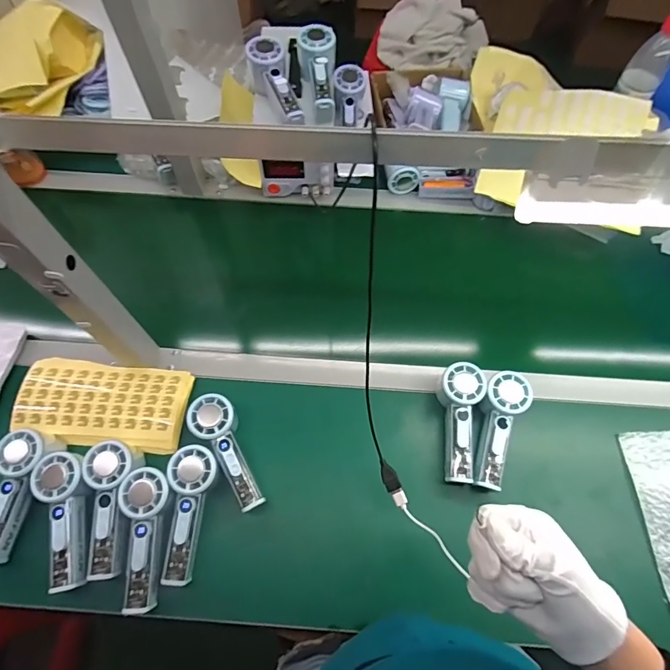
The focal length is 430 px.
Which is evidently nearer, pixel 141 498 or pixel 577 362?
pixel 141 498

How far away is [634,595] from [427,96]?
0.818 meters

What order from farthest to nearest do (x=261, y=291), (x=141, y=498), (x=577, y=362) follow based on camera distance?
(x=577, y=362) → (x=261, y=291) → (x=141, y=498)

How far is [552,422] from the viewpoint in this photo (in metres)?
0.589

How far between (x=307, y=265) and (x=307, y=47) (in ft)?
1.195

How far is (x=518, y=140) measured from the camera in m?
0.281

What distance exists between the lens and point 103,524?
20.05 inches

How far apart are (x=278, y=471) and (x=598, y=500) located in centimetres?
42.6

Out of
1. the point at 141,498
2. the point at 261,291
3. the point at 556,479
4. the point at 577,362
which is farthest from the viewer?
the point at 577,362

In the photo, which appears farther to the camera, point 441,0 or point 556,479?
point 441,0

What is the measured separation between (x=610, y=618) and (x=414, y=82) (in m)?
0.904

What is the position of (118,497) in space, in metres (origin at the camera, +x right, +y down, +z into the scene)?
(-0.257, 0.194, 0.508)

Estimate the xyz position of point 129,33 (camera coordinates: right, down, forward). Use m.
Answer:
(-0.254, -0.373, 0.527)

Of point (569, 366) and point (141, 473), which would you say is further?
point (569, 366)

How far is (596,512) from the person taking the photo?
552 millimetres

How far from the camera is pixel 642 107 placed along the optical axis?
0.735m

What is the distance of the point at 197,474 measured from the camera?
1.703 feet

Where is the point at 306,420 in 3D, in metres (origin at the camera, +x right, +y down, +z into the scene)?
(-0.041, 0.121, 0.606)

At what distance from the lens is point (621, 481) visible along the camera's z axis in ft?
1.859

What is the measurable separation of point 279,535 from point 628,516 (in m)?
0.455

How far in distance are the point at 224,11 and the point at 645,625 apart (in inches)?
66.17

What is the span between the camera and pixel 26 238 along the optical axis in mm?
366

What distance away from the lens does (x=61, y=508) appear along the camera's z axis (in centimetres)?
51.2
